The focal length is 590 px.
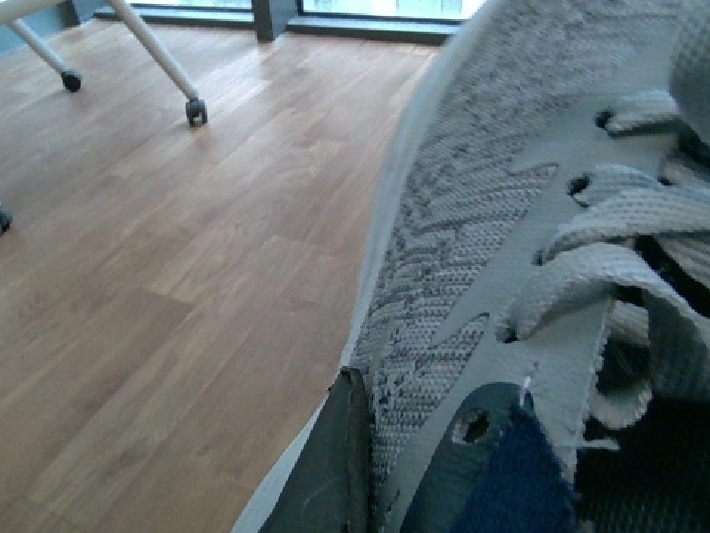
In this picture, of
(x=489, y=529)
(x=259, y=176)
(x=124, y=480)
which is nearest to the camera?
(x=489, y=529)

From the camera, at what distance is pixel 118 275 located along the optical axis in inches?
38.94

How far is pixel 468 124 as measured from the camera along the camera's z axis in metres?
0.13

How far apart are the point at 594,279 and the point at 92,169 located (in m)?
1.43

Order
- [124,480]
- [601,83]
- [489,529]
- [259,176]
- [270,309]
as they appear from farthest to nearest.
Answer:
[259,176]
[270,309]
[124,480]
[601,83]
[489,529]

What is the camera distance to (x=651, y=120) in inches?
3.98

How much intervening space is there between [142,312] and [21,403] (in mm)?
215

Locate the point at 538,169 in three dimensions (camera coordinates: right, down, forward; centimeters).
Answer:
(3.2, -1.7, 10.7)

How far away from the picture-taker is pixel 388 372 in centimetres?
9.0

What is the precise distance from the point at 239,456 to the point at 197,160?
31.50 inches

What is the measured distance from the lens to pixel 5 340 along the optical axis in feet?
2.88

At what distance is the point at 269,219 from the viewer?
1.09 metres

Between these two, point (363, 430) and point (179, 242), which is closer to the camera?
point (363, 430)

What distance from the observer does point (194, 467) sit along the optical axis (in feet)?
2.29

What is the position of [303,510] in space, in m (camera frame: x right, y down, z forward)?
(-0.006, 0.029, 0.071)

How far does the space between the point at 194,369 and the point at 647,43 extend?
76.6 centimetres

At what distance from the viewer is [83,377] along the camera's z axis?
806 millimetres

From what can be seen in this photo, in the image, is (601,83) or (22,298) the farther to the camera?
(22,298)

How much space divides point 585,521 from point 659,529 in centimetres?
1.0

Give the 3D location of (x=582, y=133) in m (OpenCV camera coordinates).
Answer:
(0.041, -0.024, 0.109)

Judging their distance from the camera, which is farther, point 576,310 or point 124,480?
point 124,480

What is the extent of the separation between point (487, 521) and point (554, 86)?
0.09m

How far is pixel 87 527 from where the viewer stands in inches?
25.55
